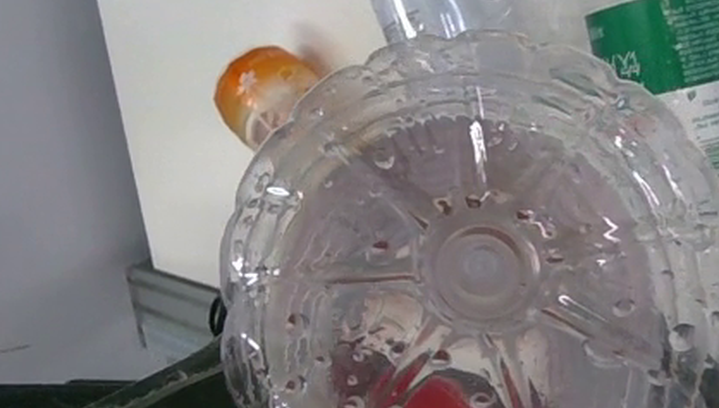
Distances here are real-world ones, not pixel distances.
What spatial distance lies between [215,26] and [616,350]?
549mm

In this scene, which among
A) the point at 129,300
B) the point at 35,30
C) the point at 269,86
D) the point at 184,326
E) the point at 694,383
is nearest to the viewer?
the point at 694,383

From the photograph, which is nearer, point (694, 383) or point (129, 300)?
point (694, 383)

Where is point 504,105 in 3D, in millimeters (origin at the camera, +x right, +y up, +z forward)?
(18, 12, 90)

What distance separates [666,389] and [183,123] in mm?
619

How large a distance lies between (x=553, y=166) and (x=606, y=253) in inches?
0.48

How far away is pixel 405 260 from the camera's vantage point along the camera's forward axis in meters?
0.086

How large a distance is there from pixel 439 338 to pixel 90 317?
30.33 inches

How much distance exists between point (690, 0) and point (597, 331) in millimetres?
231

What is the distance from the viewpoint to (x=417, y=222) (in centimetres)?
8.7

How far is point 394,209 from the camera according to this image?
0.286 feet

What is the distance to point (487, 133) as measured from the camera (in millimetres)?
87

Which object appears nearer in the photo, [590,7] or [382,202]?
[382,202]

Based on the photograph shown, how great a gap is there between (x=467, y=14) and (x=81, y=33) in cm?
48.6

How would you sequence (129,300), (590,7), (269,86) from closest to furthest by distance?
1. (590,7)
2. (269,86)
3. (129,300)

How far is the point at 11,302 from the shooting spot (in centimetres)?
74.2

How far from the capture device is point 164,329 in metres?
0.797

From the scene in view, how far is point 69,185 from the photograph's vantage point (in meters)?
0.755

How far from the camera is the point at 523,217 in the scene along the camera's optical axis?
0.085 m

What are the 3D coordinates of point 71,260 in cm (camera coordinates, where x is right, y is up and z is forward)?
(-27.7, -5.6, 77.2)

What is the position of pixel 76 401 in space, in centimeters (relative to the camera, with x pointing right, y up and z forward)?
(-6.0, -4.3, 16.9)

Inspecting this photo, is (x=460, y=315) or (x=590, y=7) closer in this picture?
(x=460, y=315)

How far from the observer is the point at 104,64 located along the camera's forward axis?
0.756 m
